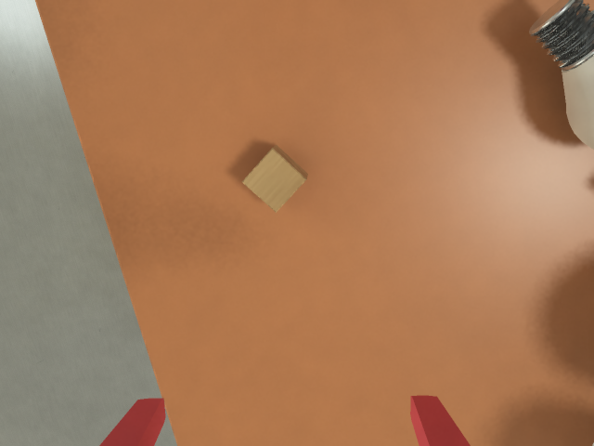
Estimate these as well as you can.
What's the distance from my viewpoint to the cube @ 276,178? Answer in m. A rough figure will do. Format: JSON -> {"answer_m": 0.26}
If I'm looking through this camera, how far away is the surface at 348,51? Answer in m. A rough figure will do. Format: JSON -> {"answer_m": 0.27}
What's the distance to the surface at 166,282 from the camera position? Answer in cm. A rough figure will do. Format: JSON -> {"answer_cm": 30}
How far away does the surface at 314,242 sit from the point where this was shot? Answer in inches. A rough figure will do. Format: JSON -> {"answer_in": 11}
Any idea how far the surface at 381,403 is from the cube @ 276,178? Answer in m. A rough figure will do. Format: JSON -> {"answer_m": 0.16}
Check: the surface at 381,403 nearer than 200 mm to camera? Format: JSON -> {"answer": false}
